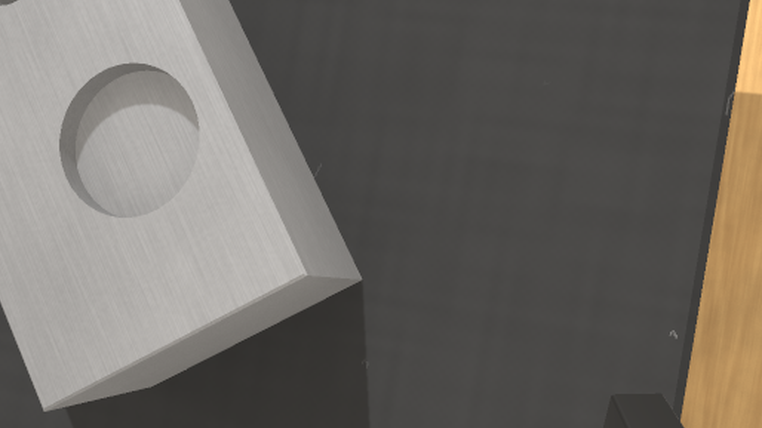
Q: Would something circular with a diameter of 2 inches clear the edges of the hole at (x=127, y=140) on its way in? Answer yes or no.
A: No
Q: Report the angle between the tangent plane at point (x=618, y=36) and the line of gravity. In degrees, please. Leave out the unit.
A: 90
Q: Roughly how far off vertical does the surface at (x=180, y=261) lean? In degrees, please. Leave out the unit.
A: 90
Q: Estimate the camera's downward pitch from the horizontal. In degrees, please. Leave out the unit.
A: 77
